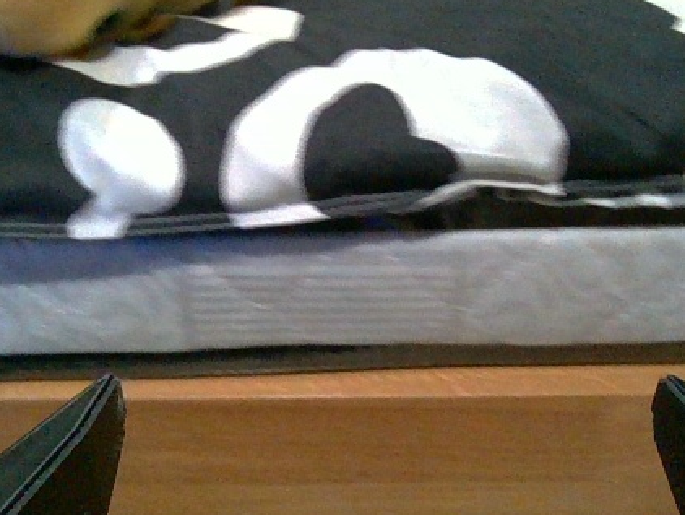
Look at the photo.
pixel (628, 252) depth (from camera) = 0.25 m.
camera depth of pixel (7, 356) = 0.26 m.
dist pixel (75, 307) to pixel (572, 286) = 0.20 m.
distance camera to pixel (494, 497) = 0.28 m.
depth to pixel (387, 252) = 0.25 m.
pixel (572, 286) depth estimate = 0.26 m.
